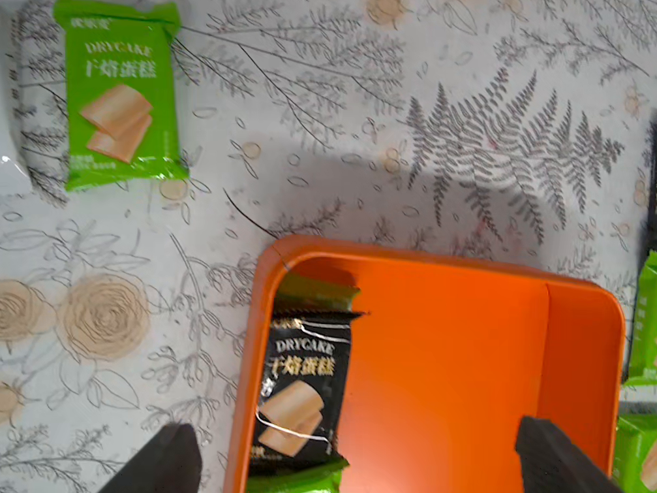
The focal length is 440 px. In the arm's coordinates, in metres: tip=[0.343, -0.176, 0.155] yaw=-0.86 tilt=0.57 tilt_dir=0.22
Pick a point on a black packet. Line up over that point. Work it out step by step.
Black packet: at (309, 336)
Spot straight below the gripper: (277, 314)
Gap right in the picture ≈ 0.014 m
Gap up in the picture ≈ -0.011 m
Picture right, in the arm's axes = (cos(yaw), sin(yaw)) = (cos(-0.86), sin(-0.86)) = (0.652, -0.758)
Picture up, in the arm's axes = (-sin(yaw), cos(yaw)) = (0.758, 0.652)
Move = gap right · picture right + gap up · picture up = 0.014 · (0.652, -0.758) + (-0.011) · (0.758, 0.652) = (0.001, -0.018) m
Target = tip + move = (0.343, -0.176) + (0.001, -0.018) = (0.344, -0.194) m
Length of the move = √(0.001² + (-0.018)²) = 0.018 m
Lined up before moving (within 0.02 m)? 0.018 < 0.02, so yes
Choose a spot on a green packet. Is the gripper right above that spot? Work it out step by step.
Green packet: at (117, 39)
Spot straight below the gripper: (277, 314)
Gap right in the picture ≈ -0.072 m
Gap up in the picture ≈ 0.119 m
Picture right, in the arm's axes = (cos(yaw), sin(yaw)) = (cos(-0.86), sin(-0.86)) = (0.652, -0.758)
Picture up, in the arm's axes = (-sin(yaw), cos(yaw)) = (0.758, 0.652)
Move = gap right · picture right + gap up · picture up = -0.072 · (0.652, -0.758) + 0.119 · (0.758, 0.652) = (0.043, 0.132) m
Target = tip + move = (0.343, -0.176) + (0.043, 0.132) = (0.386, -0.044) m
Length of the move = √(0.043² + 0.132²) = 0.139 m
Lined up (within 0.02 m)? 0.139 ≥ 0.02, so no
